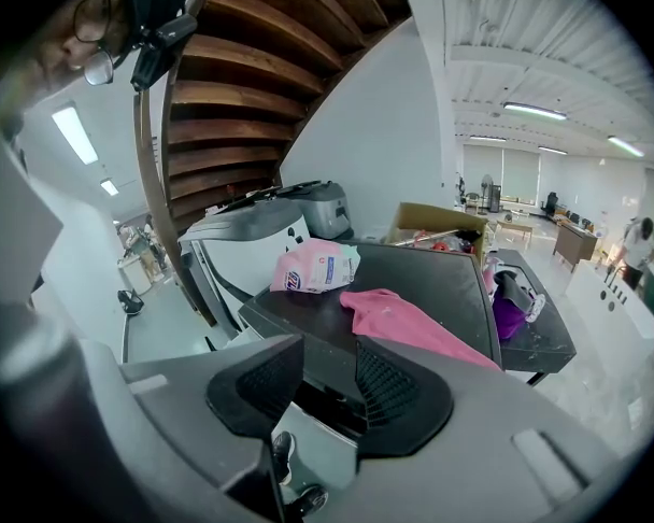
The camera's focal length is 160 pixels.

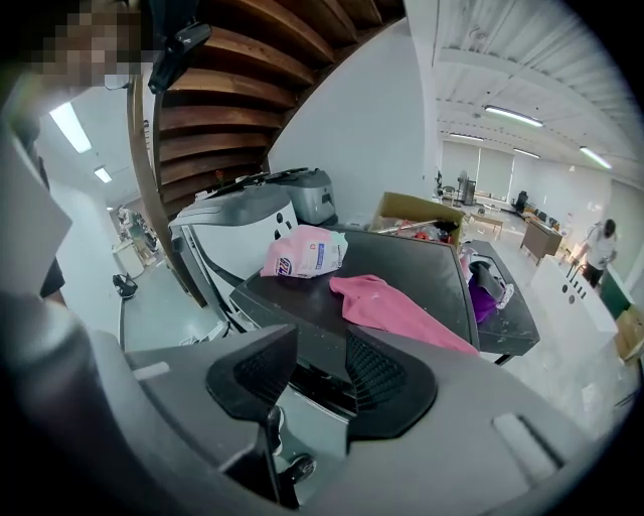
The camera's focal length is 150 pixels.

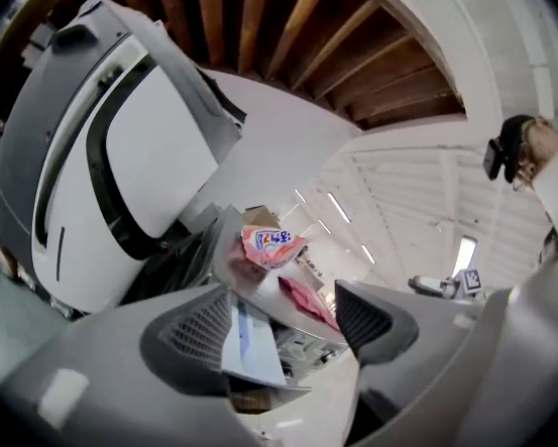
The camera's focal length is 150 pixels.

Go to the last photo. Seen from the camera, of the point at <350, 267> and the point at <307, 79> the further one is the point at <350, 267>.
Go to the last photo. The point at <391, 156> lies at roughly 165.4 centimeters from the camera.
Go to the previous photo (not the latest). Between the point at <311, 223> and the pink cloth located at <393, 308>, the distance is 103.3 centimeters.
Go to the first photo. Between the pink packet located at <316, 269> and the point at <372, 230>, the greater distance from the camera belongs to the point at <372, 230>.
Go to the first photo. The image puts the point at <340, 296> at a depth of 41.7 centimeters.
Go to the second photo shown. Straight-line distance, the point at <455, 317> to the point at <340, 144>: 151.2 centimeters.
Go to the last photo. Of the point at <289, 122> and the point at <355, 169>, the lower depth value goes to the point at <289, 122>.
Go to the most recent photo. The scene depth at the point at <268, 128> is 136.3 centimeters.
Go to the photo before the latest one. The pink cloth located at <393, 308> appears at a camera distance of 27.9 centimeters.
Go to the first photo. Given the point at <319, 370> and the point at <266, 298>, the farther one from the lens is the point at <266, 298>.
